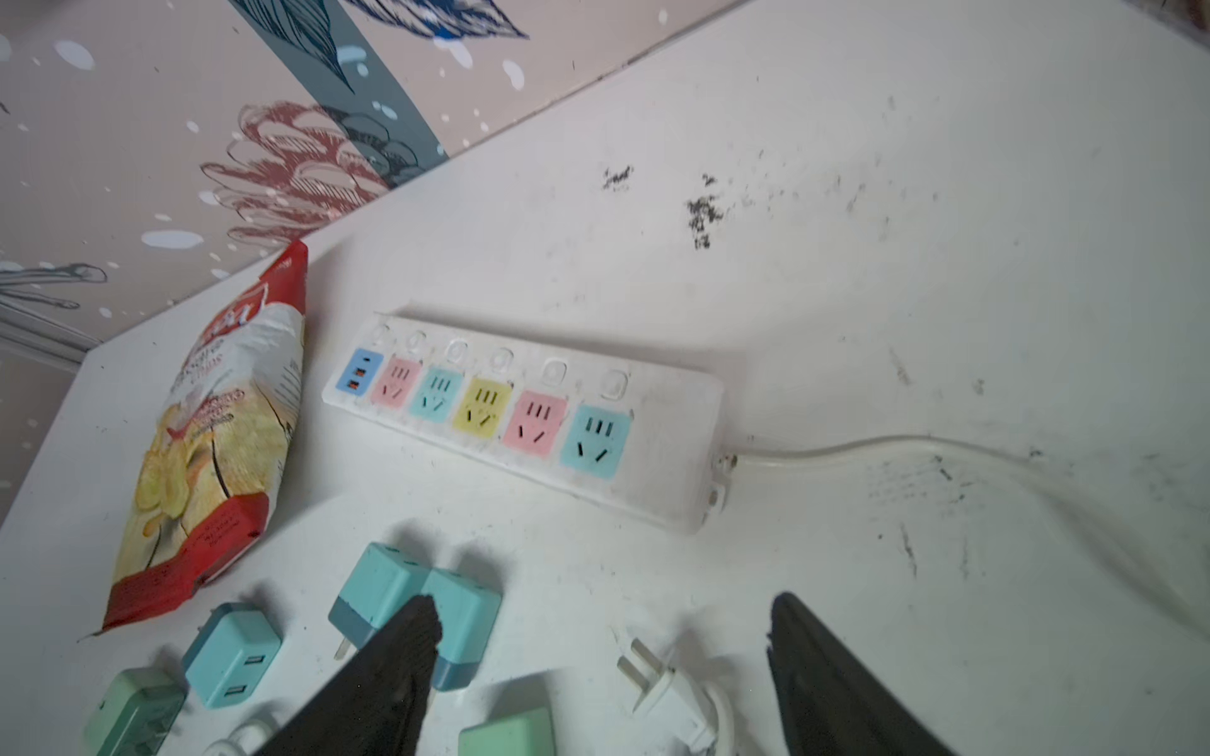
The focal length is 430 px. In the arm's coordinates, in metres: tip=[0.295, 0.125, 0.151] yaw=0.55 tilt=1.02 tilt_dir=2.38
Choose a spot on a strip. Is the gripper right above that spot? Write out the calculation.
Strip: pixel (524, 419)
Where the gripper would land: (707, 617)
Gap right in the image ~ -0.092 m
Gap up in the image ~ 0.099 m
Image right, in the arm's axes = (cos(yaw), sin(yaw)) = (cos(0.55), sin(0.55)) = (0.853, 0.523)
Image up, in the arm's axes = (-sin(yaw), cos(yaw)) = (-0.523, 0.853)
Move = gap right * image right + gap up * image up = -0.092 * (0.853, 0.523) + 0.099 * (-0.523, 0.853) = (-0.130, 0.036) m
Goal = tip + move = (0.295, 0.125) + (-0.130, 0.036) = (0.165, 0.161) m
Length of the move = sqrt((-0.130)**2 + 0.036**2) = 0.135 m
Lined up (within 0.02 m)? 0.135 >= 0.02, so no
